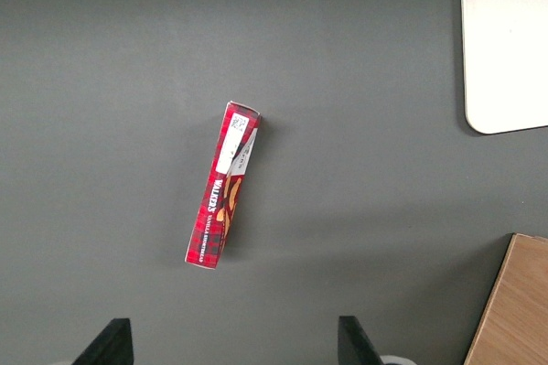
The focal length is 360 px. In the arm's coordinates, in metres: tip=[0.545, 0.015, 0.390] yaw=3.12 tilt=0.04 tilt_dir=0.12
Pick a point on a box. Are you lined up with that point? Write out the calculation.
Box: pixel (241, 123)
Spot straight below the gripper: (259, 197)
Error right in the picture ≈ -0.017 m
Error up in the picture ≈ 0.105 m
Picture right, in the arm's axes = (cos(yaw), sin(yaw)) = (cos(3.12), sin(3.12)) = (-1.000, 0.022)
Picture up, in the arm's axes = (-sin(yaw), cos(yaw)) = (-0.022, -1.000)
Move = error right * picture right + error up * picture up = -0.017 * (-1.000, 0.022) + 0.105 * (-0.022, -1.000) = (0.015, -0.105) m
Goal = tip + move = (0.545, 0.015) + (0.015, -0.105) = (0.560, -0.090) m
Distance to move = sqrt(0.015^2 + (-0.105)^2) = 0.106 m
Lined up (within 0.02 m)? 0.106 >= 0.02, so no
